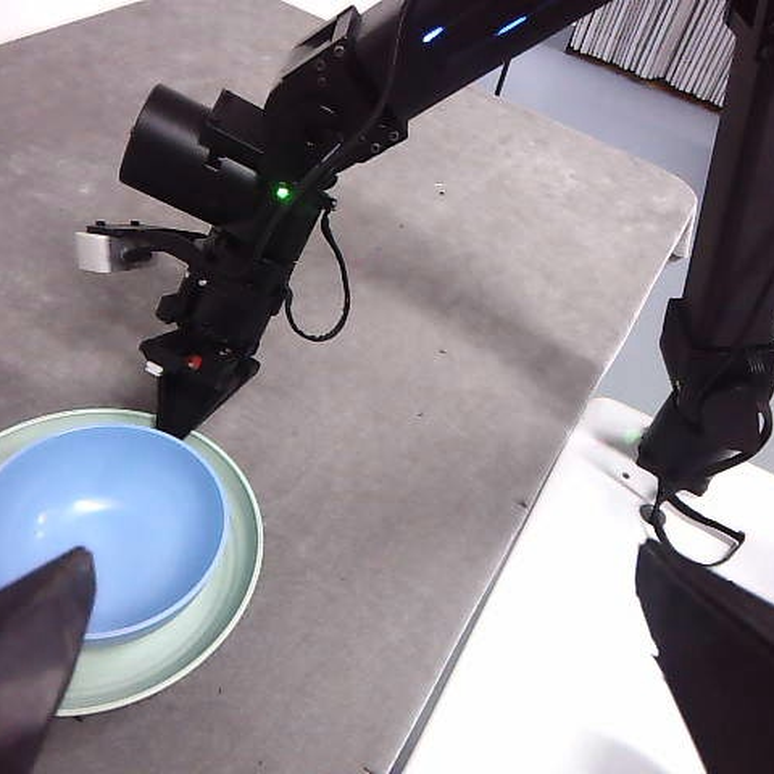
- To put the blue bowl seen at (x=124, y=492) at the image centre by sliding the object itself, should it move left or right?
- right
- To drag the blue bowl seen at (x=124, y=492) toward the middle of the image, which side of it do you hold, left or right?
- right
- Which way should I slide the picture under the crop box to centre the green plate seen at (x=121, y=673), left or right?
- right
